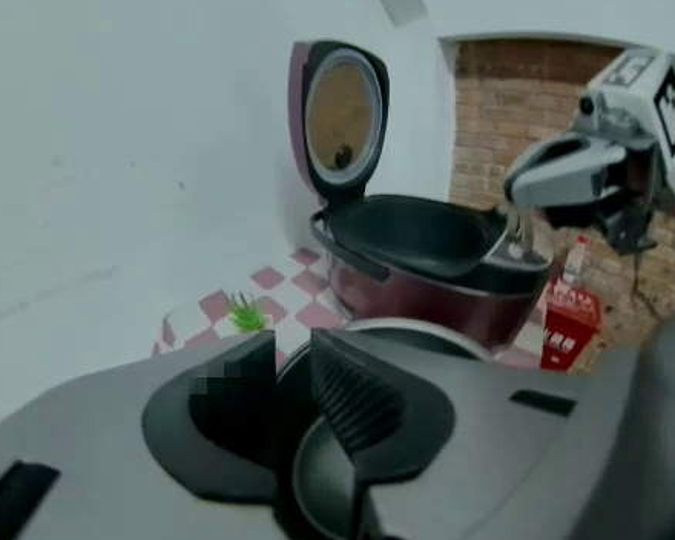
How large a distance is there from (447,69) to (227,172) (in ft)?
3.056

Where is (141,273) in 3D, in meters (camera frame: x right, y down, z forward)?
(-0.361, 0.023, 0.343)

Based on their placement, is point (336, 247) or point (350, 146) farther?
point (350, 146)

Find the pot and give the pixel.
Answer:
[321,480]

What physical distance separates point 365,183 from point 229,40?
0.406 meters

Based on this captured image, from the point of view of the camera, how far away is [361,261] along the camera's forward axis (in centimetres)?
31.7

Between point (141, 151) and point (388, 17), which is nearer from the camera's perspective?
point (141, 151)

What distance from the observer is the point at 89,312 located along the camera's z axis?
0.934 feet

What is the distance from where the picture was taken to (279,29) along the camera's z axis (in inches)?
12.77

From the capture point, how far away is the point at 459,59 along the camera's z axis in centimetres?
67.1

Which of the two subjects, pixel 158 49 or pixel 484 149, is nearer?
pixel 158 49

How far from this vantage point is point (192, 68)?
25.0 centimetres

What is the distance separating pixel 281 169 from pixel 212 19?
35.2 centimetres

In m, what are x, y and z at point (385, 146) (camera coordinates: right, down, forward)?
(0.197, -0.455, 0.795)

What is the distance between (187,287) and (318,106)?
43.5cm

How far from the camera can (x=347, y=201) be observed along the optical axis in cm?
44.6

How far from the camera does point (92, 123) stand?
7.01 inches

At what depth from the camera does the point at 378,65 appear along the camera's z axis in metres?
0.328
